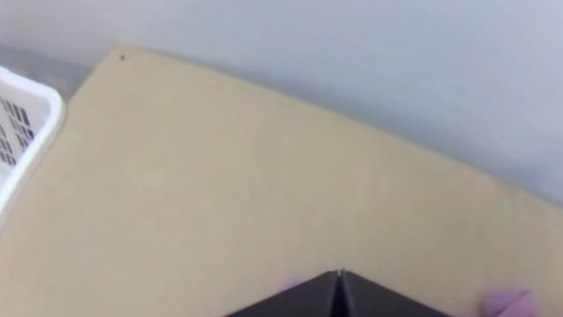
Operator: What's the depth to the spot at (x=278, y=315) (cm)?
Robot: 6.2
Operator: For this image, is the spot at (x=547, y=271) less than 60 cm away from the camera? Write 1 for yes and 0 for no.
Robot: 1
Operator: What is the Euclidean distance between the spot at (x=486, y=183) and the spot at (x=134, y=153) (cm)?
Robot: 45.8
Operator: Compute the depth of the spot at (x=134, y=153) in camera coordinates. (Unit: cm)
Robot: 38.3
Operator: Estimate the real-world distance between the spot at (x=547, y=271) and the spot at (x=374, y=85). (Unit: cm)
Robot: 35.6
